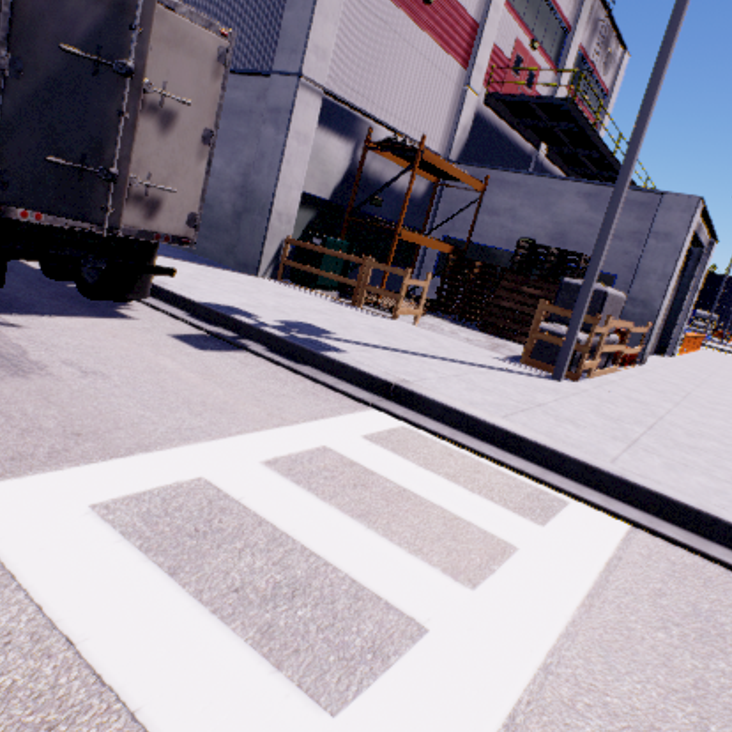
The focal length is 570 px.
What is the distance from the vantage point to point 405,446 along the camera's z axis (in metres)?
5.66

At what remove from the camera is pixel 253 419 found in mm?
5299

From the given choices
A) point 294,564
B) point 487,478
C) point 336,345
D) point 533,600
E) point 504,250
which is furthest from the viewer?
point 504,250

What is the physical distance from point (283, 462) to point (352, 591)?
1.59 metres

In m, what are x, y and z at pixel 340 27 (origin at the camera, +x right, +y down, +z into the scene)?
(-0.65, -8.51, 14.03)

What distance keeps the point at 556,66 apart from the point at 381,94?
1309 cm

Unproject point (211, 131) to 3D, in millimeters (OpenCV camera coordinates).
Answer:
(-2071, -3129, 7447)

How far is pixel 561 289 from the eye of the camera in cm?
1198

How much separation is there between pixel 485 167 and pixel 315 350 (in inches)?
552

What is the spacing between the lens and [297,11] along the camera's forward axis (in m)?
13.2

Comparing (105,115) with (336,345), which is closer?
(105,115)

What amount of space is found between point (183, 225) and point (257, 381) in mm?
2655

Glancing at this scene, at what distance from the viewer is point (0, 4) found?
5285 millimetres

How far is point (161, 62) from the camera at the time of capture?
6669 mm

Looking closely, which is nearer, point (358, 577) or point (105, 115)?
point (358, 577)

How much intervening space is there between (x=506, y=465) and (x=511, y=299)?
11451 mm

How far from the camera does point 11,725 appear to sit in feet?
6.34

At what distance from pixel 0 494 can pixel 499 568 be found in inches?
121

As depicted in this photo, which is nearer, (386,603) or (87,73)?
(386,603)

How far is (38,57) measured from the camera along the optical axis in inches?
218

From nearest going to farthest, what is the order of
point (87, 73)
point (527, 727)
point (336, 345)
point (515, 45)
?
point (527, 727), point (87, 73), point (336, 345), point (515, 45)

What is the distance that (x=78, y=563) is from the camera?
279 centimetres

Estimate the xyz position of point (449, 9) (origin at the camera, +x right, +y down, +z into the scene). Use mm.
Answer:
(2604, -11089, 17433)
